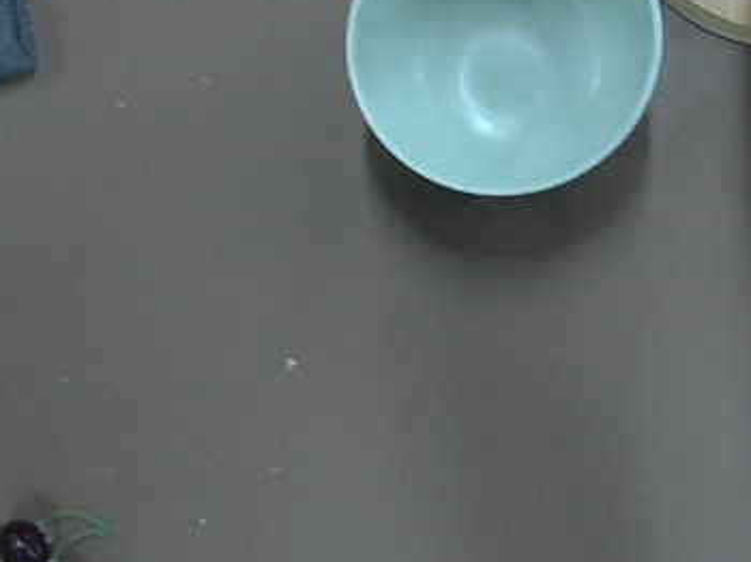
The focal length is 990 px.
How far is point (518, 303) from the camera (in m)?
0.462
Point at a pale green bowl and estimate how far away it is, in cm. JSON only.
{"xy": [505, 16], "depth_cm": 47.1}
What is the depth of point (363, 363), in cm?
46.7
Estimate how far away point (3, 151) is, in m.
0.505
